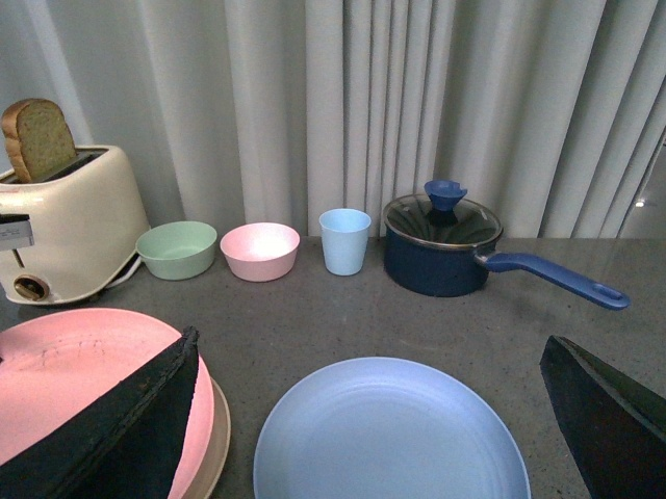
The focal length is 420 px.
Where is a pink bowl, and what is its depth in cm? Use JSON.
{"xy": [261, 251], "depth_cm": 65.6}
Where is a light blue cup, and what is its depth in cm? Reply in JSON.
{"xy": [343, 239], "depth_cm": 57.7}
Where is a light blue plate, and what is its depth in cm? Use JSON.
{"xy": [390, 438], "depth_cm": 37.8}
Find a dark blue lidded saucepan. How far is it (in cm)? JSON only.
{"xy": [442, 244], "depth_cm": 52.8}
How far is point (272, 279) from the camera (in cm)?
60.0
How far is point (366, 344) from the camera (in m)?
0.495
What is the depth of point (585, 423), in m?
0.085
